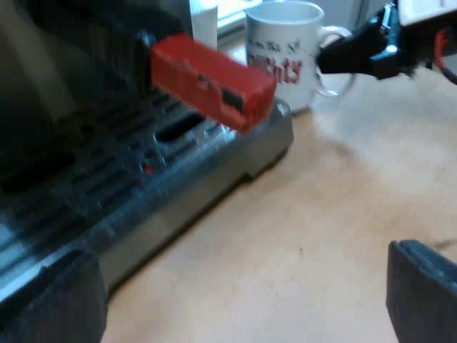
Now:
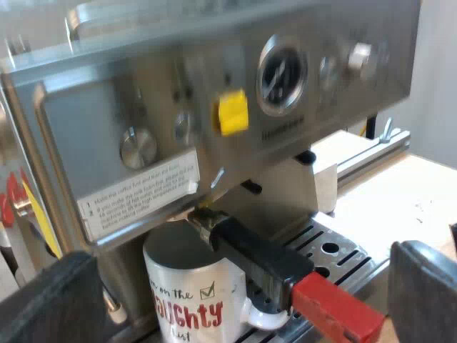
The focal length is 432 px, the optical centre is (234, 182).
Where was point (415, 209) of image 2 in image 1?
hidden
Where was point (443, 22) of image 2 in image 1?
out of view
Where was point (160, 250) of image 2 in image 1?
out of view
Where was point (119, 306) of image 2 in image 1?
out of view
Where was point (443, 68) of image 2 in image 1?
out of view
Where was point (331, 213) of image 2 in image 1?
hidden
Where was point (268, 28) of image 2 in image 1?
out of view
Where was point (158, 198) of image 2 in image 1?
out of view
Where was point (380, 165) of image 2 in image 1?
hidden
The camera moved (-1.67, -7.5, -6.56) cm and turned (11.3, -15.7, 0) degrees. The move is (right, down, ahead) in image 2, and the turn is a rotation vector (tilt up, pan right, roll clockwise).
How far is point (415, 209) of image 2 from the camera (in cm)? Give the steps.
Same point in image 1: hidden, so can't triangulate
Depth by eye ≈ 61.7 cm
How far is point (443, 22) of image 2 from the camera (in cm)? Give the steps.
Same point in image 1: out of view, so can't triangulate
Depth by eye ≈ 125.6 cm
